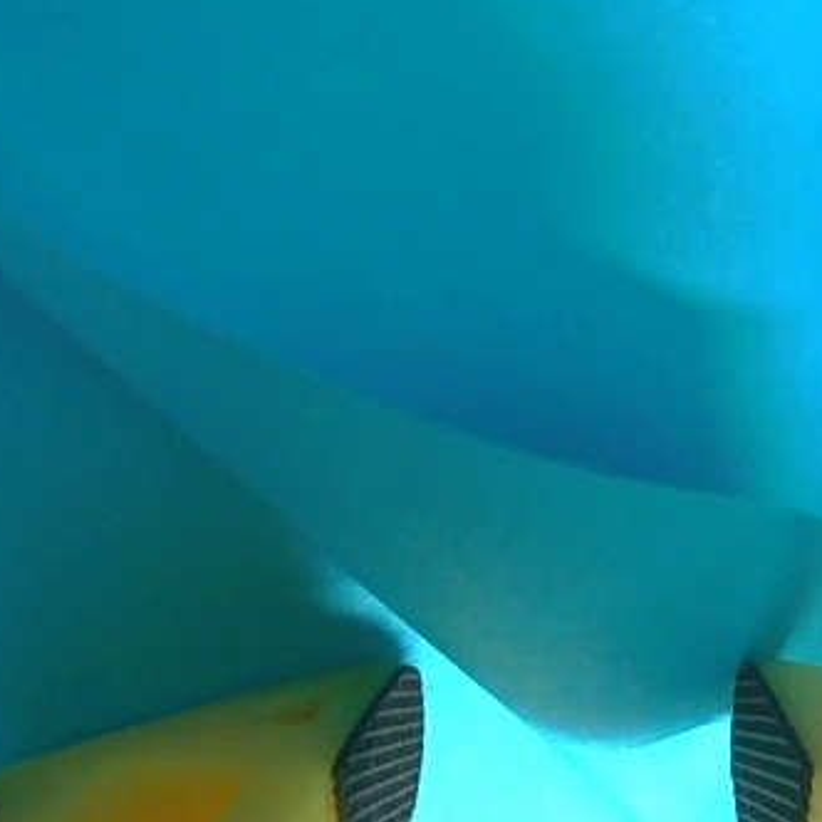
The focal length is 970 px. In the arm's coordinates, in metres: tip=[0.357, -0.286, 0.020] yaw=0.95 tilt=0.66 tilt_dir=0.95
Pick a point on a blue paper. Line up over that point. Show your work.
Blue paper: at (394, 189)
Where the gripper would land: (543, 675)
Error right in the image ≈ -0.009 m
Error up in the image ≈ 0.051 m
Image right, in the arm's axes = (cos(yaw), sin(yaw)) = (cos(0.95), sin(0.95)) = (0.582, 0.813)
Image up, in the arm's axes = (-sin(yaw), cos(yaw)) = (-0.813, 0.582)
Move = error right × image right + error up × image up = -0.009 × (0.582, 0.813) + 0.051 × (-0.813, 0.582) = (-0.047, 0.022) m
New position = tip + move = (0.357, -0.286) + (-0.047, 0.022) = (0.310, -0.264) m
Distance to move = √((-0.047)² + 0.022²) = 0.052 m
Lined up to begin with (within 0.02 m)? 0.052 ≥ 0.02, so no
